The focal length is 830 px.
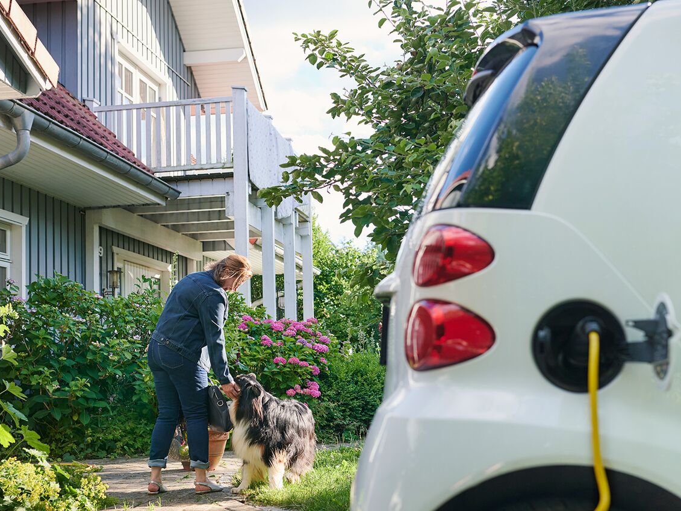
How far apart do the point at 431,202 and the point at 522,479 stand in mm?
623

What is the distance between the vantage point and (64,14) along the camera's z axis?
1252cm

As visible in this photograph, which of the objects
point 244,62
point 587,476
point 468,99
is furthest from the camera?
point 244,62

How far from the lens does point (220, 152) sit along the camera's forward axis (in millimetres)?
12288

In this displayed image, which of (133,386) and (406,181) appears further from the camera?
(133,386)

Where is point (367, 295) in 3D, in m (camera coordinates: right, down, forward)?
(0.18, 0.27, 5.57)

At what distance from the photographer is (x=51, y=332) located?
318 inches

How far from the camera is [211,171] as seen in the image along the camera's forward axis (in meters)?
12.3

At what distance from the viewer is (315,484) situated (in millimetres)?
5900

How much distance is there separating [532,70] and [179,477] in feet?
18.1

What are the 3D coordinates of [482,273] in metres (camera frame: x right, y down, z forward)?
(0.28, 0.04, 1.67)

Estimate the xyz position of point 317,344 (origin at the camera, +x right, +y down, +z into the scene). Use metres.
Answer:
(-0.29, 1.14, 10.65)

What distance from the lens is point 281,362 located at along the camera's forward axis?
9.87 metres

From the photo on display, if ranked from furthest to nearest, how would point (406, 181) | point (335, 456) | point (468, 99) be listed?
1. point (335, 456)
2. point (406, 181)
3. point (468, 99)

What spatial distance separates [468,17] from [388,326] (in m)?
3.68

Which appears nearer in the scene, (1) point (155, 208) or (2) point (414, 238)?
(2) point (414, 238)

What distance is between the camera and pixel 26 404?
7.80 metres

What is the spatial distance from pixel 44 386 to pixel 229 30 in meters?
11.2

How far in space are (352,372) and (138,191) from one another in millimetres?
3926

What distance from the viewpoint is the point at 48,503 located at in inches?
179

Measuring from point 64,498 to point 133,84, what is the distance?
11.4m

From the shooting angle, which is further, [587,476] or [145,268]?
[145,268]

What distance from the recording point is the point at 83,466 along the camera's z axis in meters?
5.22
